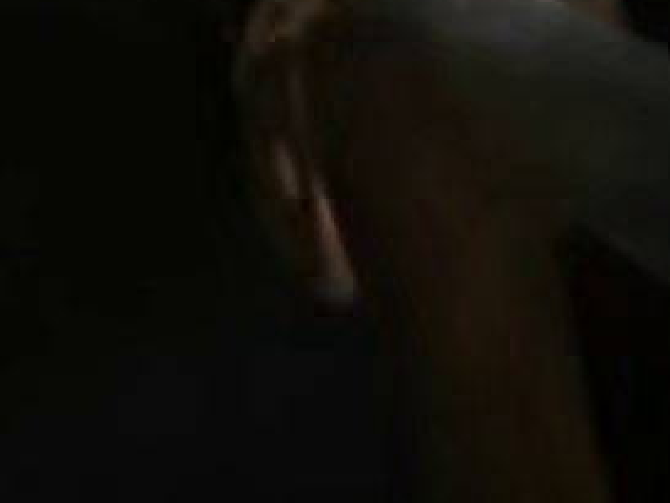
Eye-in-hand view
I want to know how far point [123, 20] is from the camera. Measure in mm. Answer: around 547 mm
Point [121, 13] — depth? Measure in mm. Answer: around 546 mm
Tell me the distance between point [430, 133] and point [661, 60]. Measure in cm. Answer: around 5.8 cm
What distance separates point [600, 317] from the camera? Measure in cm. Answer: around 10.0 cm
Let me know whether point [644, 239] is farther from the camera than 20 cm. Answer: no
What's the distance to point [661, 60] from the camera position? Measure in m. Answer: around 0.188 m
